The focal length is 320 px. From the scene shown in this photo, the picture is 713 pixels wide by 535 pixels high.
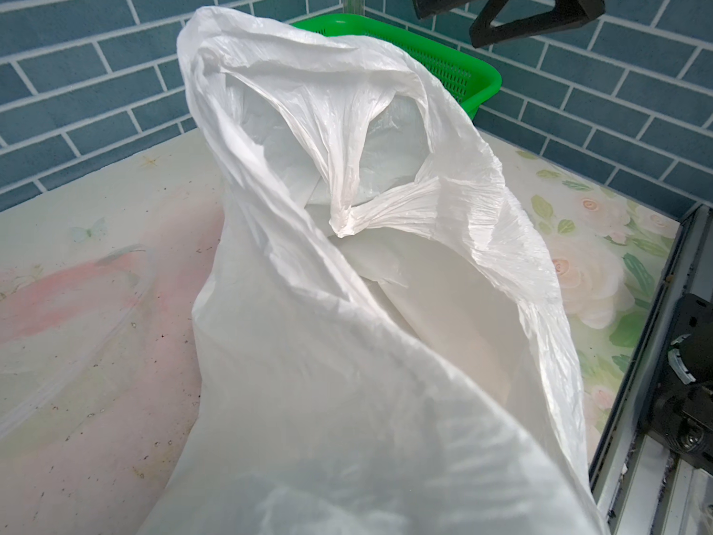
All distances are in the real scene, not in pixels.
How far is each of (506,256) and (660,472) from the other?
285 millimetres

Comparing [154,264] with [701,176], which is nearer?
[154,264]

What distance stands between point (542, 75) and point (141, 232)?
0.662m

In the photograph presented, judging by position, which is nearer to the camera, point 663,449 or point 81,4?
point 663,449

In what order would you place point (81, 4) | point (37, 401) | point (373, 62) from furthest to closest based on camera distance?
point (81, 4)
point (37, 401)
point (373, 62)

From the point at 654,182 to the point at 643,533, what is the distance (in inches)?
19.96

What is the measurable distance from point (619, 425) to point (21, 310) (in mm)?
626

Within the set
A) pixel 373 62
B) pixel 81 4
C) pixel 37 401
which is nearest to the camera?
pixel 373 62

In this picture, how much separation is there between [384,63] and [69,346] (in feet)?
1.255

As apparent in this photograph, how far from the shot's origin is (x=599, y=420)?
0.293 metres

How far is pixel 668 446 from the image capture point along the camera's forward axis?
0.271 m

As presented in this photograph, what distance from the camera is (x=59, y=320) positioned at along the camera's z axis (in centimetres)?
35.3

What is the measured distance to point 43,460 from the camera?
10.69 inches

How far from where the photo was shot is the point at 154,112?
0.575 meters

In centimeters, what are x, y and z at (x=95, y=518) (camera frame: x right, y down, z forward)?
(-20.2, 18.2, 24.6)

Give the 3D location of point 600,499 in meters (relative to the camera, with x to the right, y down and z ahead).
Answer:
(0.214, 0.189, 0.251)

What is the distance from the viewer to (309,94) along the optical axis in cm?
16.0

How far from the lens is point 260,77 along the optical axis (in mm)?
154

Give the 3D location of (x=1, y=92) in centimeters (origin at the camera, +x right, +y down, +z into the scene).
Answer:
(-42.7, -19.6, 43.8)

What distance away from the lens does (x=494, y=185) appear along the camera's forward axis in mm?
179

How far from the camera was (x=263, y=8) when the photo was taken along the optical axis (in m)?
0.630

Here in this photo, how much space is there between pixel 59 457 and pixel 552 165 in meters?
0.732

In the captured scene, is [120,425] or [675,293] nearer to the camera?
[120,425]
